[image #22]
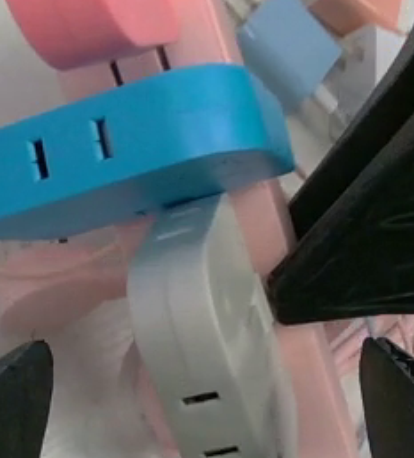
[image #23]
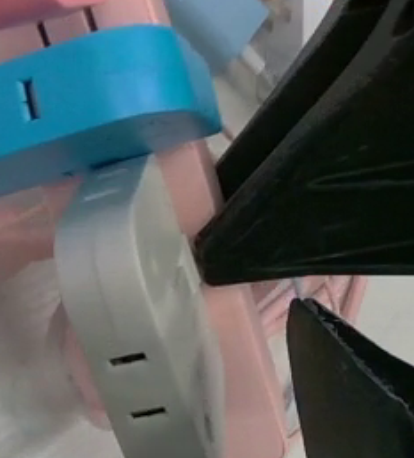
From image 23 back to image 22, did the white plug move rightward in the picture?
yes
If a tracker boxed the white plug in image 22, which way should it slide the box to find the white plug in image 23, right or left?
left
